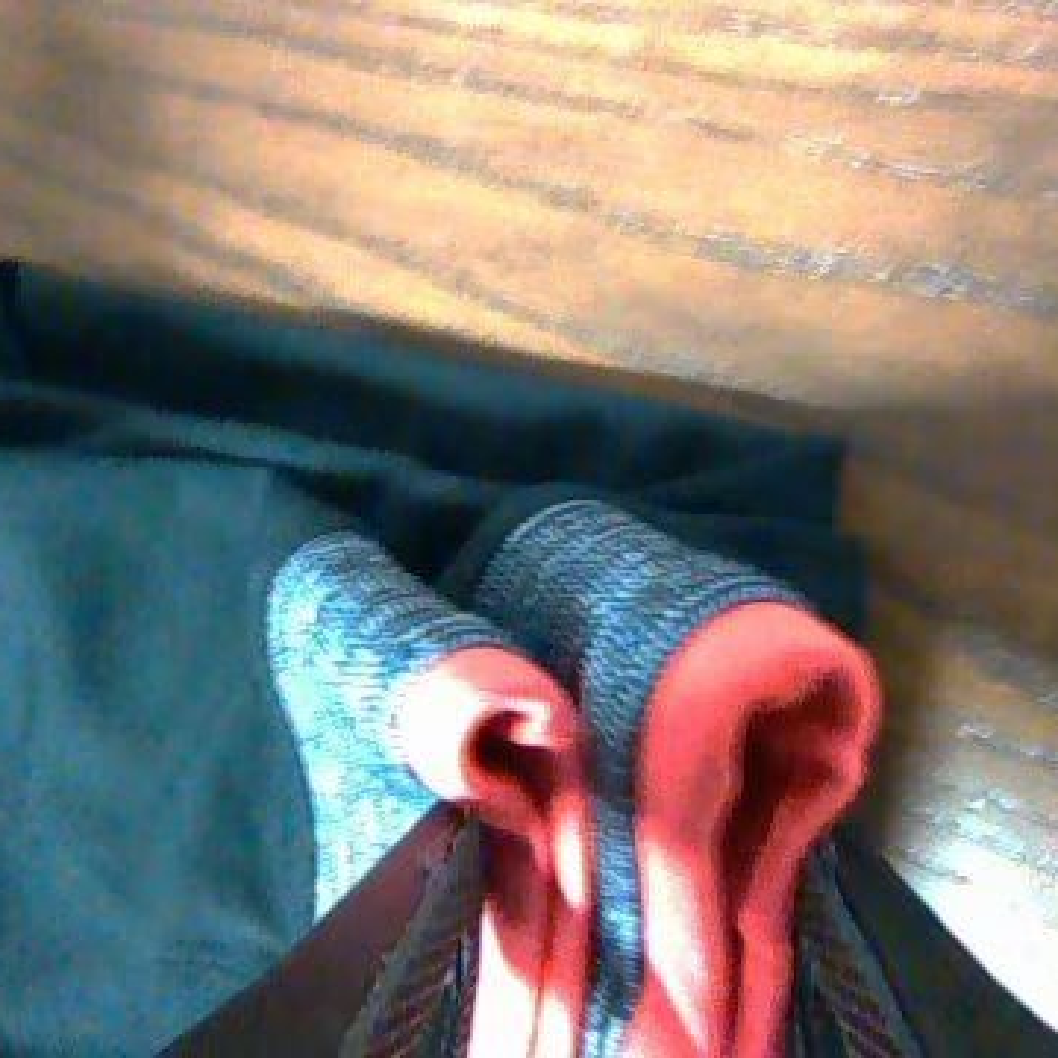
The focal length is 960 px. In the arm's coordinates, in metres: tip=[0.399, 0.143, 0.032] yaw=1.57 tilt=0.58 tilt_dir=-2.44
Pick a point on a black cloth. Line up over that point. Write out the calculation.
Black cloth: pixel (7, 818)
Where the gripper would land: (632, 874)
Offset right in the picture ≈ -0.128 m
Offset up in the picture ≈ -0.017 m (measured parallel to the ground, though from here the point appears above the landing spot)
Picture right, in the arm's axes = (cos(yaw), sin(yaw)) = (cos(1.57), sin(1.57)) = (0.001, 1.000)
Picture up, in the arm's axes = (-sin(yaw), cos(yaw)) = (-1.000, 0.001)
Move = offset right · picture right + offset up · picture up = -0.128 · (0.001, 1.000) + (-0.017) · (-1.000, 0.001) = (0.017, -0.128) m
Goal = tip + move = (0.399, 0.143) + (0.017, -0.128) = (0.416, 0.015) m
Distance to move = √(0.017² + (-0.128)²) = 0.129 m
Lined up to begin with (within 0.02 m)? 0.129 ≥ 0.02, so no
